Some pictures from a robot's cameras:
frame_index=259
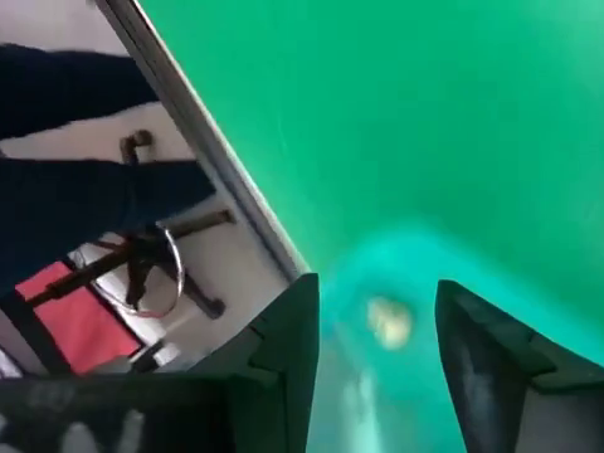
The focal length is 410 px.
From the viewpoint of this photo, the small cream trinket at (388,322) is 22.2 centimetres away.
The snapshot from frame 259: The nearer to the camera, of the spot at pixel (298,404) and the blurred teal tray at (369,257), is the spot at pixel (298,404).
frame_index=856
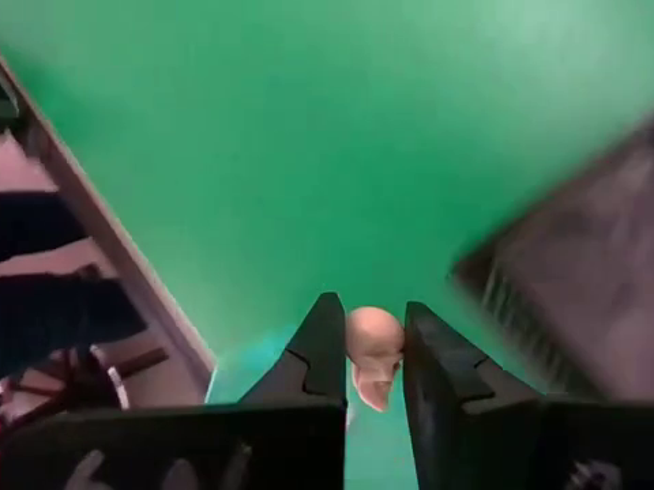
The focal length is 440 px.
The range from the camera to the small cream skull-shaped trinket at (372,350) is 10.2 centimetres.
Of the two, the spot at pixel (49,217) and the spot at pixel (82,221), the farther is the spot at pixel (49,217).
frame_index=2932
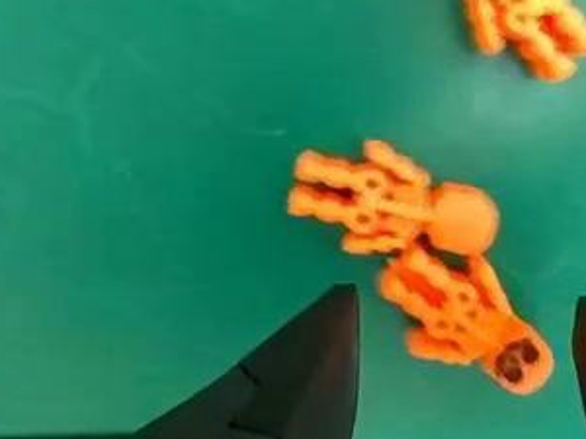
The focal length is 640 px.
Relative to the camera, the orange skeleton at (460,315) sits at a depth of 10.3 centimetres.
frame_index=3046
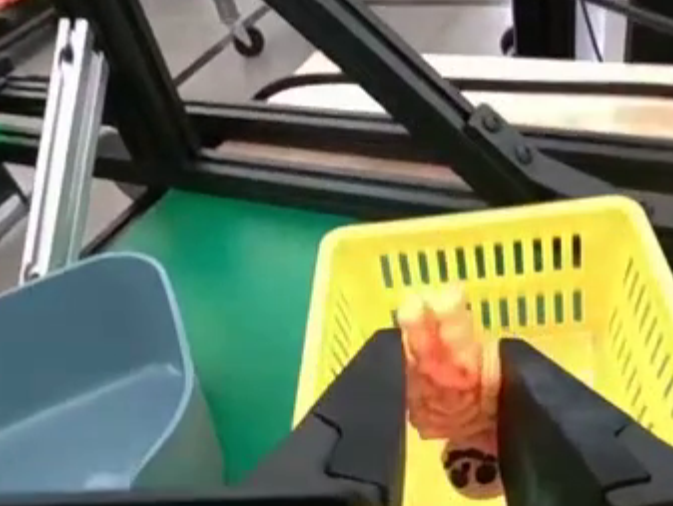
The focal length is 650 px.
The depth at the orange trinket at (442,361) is 9.9 centimetres.
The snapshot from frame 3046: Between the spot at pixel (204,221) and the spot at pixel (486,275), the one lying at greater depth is the spot at pixel (204,221).
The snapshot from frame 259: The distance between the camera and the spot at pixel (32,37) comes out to 139.3 centimetres.
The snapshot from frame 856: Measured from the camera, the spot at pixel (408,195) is 23.7 centimetres away.
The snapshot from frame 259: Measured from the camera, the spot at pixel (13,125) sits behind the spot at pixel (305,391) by 59.9 centimetres.
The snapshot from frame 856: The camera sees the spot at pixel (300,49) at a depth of 24.2 centimetres.
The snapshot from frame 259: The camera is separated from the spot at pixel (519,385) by 5.8 centimetres.
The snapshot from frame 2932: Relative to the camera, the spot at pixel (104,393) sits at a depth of 13.0 centimetres.
